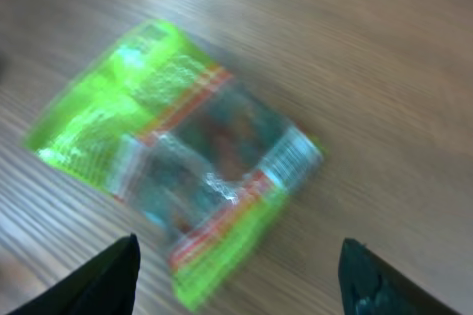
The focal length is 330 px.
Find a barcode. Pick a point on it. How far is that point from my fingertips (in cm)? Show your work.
Where the fingertips would meet: at (238, 253), depth ≈ 9.5 cm
Barcode: at (292, 159), depth ≈ 21.0 cm
Forward = object depth - fingertip depth = 21.0 - 9.5 = 11.5 cm
Right of the fingertips ≈ 3.5 cm
Down from the fingertips ≈ -1.9 cm
Distance = sqrt(forward^2 + right^2 + down^2) = sqrt(11.5^2 + 3.5^2 + (-1.9)^2) = 12.2 cm
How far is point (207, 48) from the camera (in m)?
0.265
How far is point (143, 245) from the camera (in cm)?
24.9
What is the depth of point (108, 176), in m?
0.222
